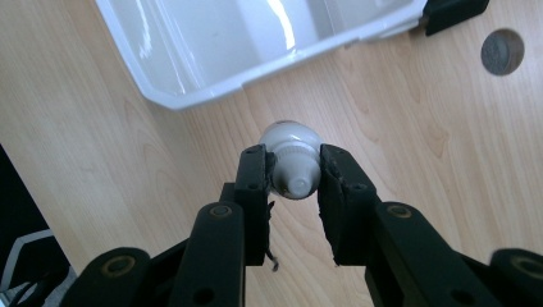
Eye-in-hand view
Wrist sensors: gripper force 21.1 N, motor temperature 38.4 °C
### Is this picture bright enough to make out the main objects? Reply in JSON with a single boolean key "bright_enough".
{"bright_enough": true}

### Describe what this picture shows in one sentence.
A black two-fingered gripper holds a small whitish bottle-like object above a light wood-grain surface, near a white plastic bin.

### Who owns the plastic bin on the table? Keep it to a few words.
Can't tell from the photo.

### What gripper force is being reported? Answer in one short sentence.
The gripper force is 21.1 N.

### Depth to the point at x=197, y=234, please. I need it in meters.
0.063 m.

